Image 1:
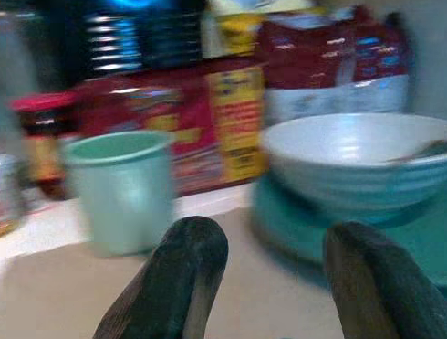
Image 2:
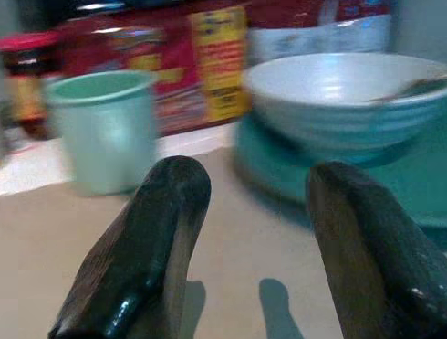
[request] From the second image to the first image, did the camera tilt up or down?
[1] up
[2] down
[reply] 1
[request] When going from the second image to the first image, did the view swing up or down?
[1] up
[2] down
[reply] 1
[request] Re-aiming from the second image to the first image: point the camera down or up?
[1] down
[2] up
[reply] 2
